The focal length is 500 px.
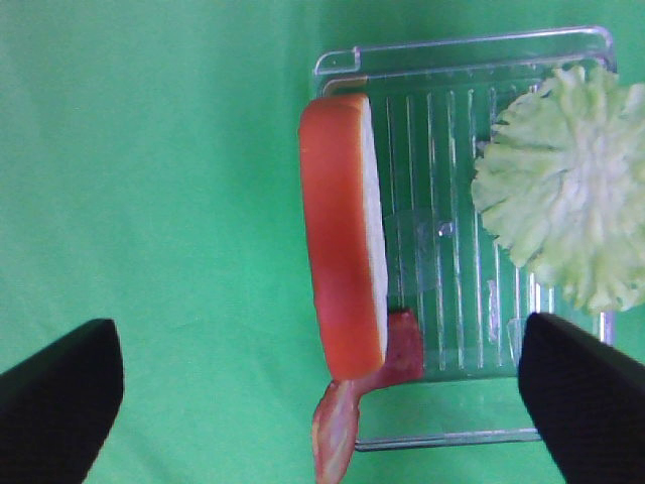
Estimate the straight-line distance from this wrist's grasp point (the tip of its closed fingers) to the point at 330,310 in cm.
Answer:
3.1

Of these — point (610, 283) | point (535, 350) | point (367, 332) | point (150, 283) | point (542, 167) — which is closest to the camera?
point (535, 350)

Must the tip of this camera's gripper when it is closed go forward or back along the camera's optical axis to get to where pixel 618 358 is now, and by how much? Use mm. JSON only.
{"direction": "back", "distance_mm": 25}

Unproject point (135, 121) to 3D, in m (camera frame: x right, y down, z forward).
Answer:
(-0.102, -0.054, 0.276)

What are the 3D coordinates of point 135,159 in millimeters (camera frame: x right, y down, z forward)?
(-103, -34, 279)

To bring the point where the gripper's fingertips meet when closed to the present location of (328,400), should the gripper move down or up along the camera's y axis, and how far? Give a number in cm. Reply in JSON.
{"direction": "down", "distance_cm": 4.6}

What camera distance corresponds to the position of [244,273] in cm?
28.9

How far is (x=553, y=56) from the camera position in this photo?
8.93 inches

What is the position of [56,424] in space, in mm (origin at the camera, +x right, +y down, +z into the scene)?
(-49, 38, 93)

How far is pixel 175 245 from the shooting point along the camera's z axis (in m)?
0.287

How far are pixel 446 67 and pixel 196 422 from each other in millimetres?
247

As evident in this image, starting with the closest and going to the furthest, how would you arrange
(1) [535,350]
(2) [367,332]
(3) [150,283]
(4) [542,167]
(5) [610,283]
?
(1) [535,350] → (2) [367,332] → (5) [610,283] → (4) [542,167] → (3) [150,283]

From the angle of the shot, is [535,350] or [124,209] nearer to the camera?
[535,350]

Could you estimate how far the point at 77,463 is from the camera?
101mm

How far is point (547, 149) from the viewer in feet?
0.864

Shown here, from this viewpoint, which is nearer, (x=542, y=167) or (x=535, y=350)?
(x=535, y=350)

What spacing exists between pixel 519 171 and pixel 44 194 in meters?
0.265

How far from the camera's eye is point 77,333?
10.8cm

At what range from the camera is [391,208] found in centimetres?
28.3

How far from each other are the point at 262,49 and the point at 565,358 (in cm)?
22.2

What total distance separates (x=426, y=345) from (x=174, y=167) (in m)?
0.178

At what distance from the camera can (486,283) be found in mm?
288

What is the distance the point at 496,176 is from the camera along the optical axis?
0.909 ft

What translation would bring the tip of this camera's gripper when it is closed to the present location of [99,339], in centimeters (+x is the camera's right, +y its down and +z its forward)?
(-4.8, -0.6, -1.2)

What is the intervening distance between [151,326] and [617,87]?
0.271 meters

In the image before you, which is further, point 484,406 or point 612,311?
point 484,406

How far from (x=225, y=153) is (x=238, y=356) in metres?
0.120
